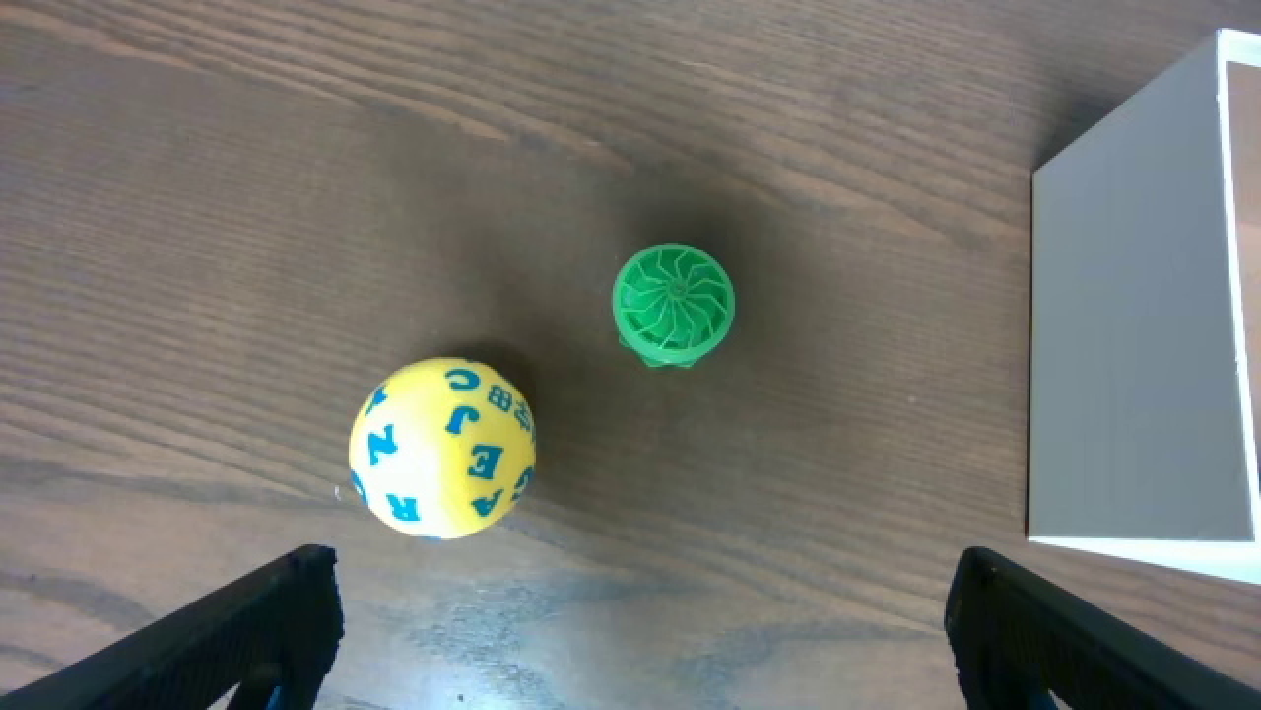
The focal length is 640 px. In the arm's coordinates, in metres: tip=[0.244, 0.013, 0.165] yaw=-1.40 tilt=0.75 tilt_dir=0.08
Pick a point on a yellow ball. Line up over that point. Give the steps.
Yellow ball: at (444, 423)
Spot straight below the gripper: (592, 559)
Offset right in the image ≈ -0.052 m
Offset up in the image ≈ 0.044 m
Image right, in the arm's axes = (cos(yaw), sin(yaw)) = (cos(-1.40), sin(-1.40)) = (0.170, -0.985)
Image up, in the arm's axes = (-sin(yaw), cos(yaw)) = (0.985, 0.170)
Move = offset right * image right + offset up * image up = -0.052 * (0.170, -0.985) + 0.044 * (0.985, 0.170) = (0.034, 0.059) m
Target = tip + move = (0.244, 0.013) + (0.034, 0.059) = (0.278, 0.072) m
Distance to move = sqrt(0.034^2 + 0.059^2) = 0.068 m
Lined up before the move (within 0.02 m)? 0.068 >= 0.02, so no
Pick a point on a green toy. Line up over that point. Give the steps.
Green toy: at (672, 286)
Spot straight below the gripper: (592, 559)
Offset right in the image ≈ 0.029 m
Offset up in the image ≈ 0.110 m
Image right, in the arm's axes = (cos(yaw), sin(yaw)) = (cos(-1.40), sin(-1.40)) = (0.170, -0.985)
Image up, in the arm's axes = (-sin(yaw), cos(yaw)) = (0.985, 0.170)
Move = offset right * image right + offset up * image up = 0.029 * (0.170, -0.985) + 0.110 * (0.985, 0.170) = (0.113, -0.010) m
Target = tip + move = (0.244, 0.013) + (0.113, -0.010) = (0.357, 0.003) m
Distance to move = sqrt(0.113^2 + (-0.010)^2) = 0.113 m
Lined up before the move (within 0.02 m)? 0.113 >= 0.02, so no
